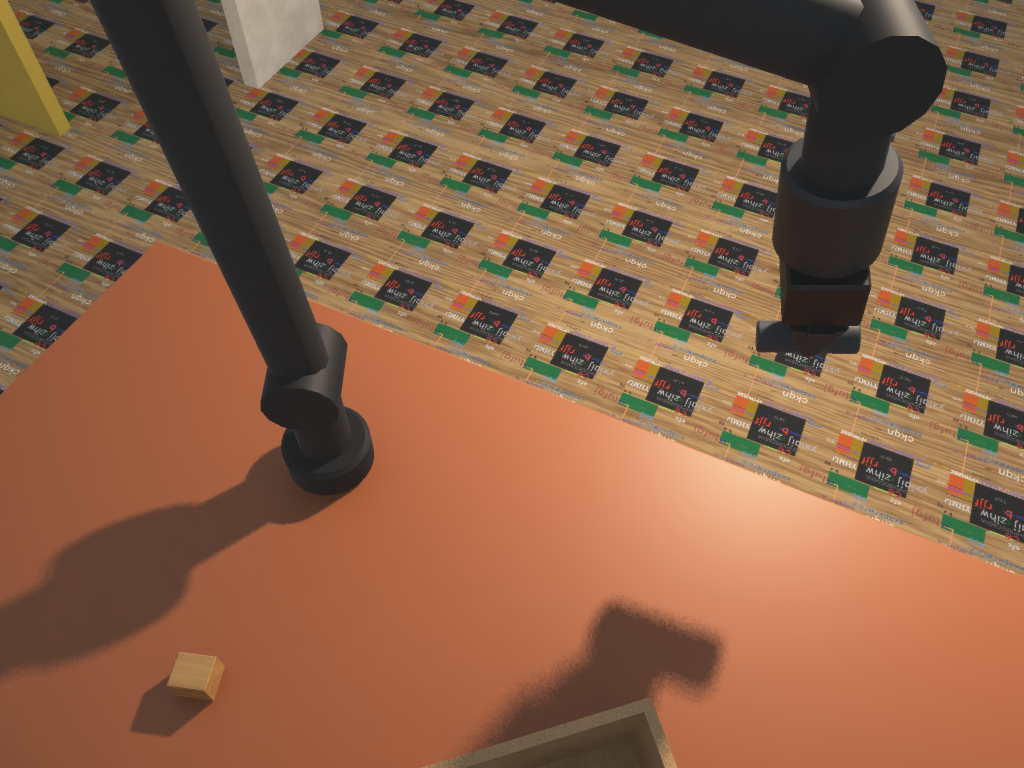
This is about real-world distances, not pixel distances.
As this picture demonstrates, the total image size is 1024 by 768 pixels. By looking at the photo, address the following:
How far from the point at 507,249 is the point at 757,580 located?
132.9 centimetres

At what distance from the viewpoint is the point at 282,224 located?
6.337 ft

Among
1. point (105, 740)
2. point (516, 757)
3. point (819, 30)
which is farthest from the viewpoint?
point (105, 740)

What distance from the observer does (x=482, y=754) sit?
519 millimetres

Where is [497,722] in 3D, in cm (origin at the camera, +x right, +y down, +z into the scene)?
(-1.0, 24.5, 60.2)

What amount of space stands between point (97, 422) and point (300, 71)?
5.862 ft

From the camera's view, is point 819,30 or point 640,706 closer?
point 819,30

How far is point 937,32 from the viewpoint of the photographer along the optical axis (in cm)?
243.8

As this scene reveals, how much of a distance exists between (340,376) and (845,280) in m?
0.35

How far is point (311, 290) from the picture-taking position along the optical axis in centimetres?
181.4

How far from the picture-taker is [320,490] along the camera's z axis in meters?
0.70

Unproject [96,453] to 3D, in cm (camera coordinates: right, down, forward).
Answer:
(-36.4, 6.1, 72.8)

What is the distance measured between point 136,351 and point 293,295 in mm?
336

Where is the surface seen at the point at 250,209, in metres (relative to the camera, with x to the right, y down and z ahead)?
(-0.149, -0.099, 0.472)

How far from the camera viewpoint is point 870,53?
37.1cm

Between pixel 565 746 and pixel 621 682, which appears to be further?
pixel 621 682

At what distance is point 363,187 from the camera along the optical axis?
79.13 inches

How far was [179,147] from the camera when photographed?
428 mm

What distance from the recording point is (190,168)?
439 millimetres

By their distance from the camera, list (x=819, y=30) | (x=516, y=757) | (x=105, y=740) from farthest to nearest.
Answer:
1. (x=105, y=740)
2. (x=516, y=757)
3. (x=819, y=30)

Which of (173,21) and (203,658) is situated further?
(203,658)

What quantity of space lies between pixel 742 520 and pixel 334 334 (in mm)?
369

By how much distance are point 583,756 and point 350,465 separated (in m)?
0.29
